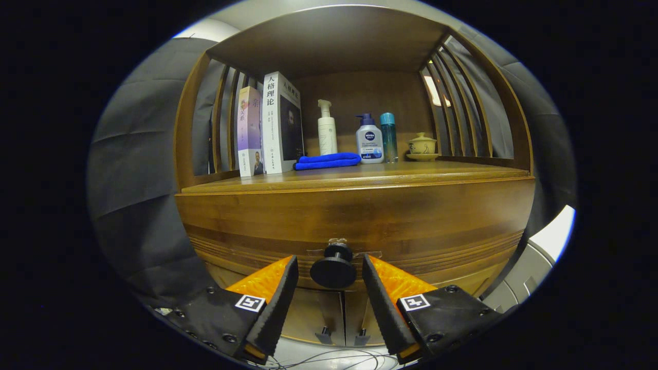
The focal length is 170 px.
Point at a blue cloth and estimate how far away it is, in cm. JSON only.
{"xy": [328, 161], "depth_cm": 34.6}
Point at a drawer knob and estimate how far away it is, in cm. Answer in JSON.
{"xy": [333, 272], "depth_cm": 12.4}
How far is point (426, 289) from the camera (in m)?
0.075
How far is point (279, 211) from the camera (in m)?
0.172
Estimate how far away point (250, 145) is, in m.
0.316
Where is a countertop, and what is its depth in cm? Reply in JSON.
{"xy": [360, 177], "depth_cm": 16.1}
